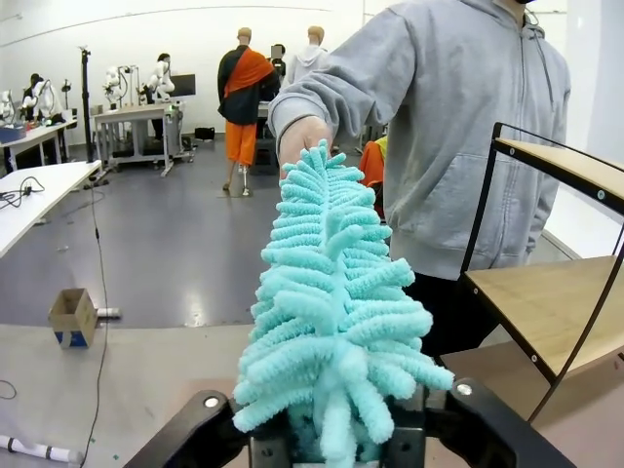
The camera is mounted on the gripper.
### camera-to-point at 153,178 minus camera-to-point at 447,45?
Approx. 361.7 centimetres

### camera-to-point at 429,121 minus camera-to-shelf located at 546,301?
Approx. 22.2 centimetres

### camera-to-point at 58,176 minus camera-to-point at 285,441?
Approx. 118.4 centimetres

